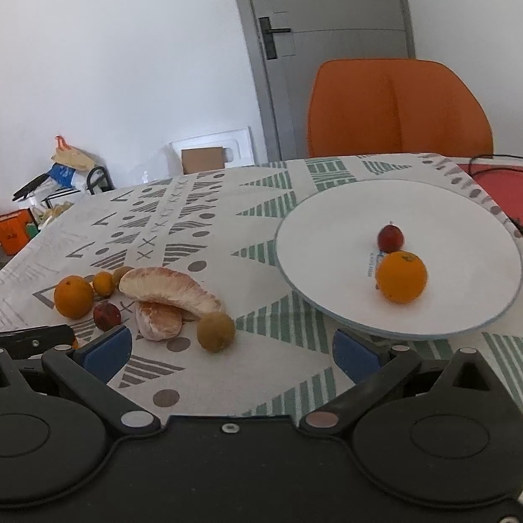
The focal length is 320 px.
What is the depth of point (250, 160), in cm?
166.3
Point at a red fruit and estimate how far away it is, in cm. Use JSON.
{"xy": [391, 238], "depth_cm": 24.4}
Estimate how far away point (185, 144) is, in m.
1.676
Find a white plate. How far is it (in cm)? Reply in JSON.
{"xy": [325, 242], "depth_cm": 26.8}
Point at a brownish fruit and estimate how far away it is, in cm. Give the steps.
Pixel: (215, 327)
Edge pixels: (216, 312), (216, 352)
Size in pixels = 352 - 312 = 40 px
Physical size: about 2.8 cm
Distance = focal length * physical size / size in pixels = 320 * 2.8 / 40 = 22.4 cm
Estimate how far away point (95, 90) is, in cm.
154.8
